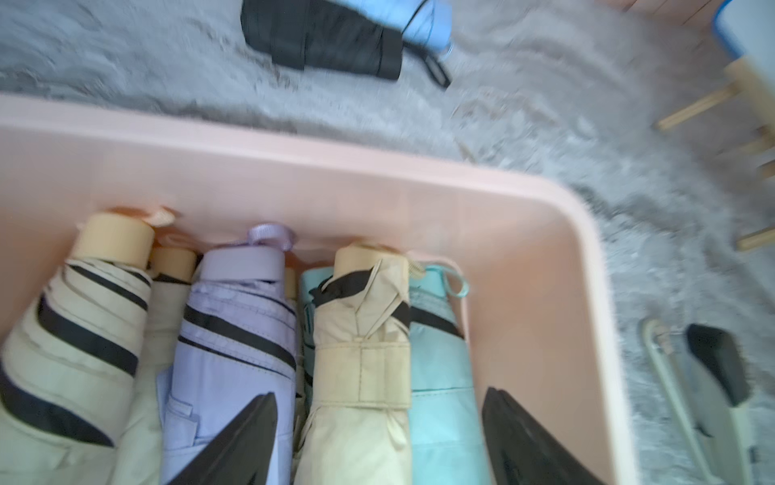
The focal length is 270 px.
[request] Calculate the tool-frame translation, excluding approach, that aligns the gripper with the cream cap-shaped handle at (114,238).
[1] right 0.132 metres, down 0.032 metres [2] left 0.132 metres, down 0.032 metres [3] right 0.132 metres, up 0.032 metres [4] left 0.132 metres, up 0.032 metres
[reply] [4]
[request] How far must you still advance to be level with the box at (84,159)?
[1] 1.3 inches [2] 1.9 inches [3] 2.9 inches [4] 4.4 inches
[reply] [2]
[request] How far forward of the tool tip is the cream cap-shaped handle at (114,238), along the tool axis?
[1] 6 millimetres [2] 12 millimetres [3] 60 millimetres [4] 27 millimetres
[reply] [3]
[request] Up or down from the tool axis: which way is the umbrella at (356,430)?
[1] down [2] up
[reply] [1]
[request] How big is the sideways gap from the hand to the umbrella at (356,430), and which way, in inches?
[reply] Left 0.5 inches.
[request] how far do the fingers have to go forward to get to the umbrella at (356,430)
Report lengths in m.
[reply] 0.020 metres.
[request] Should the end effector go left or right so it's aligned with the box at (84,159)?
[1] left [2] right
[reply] [1]
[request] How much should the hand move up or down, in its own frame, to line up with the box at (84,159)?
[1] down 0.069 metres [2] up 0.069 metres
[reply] [2]
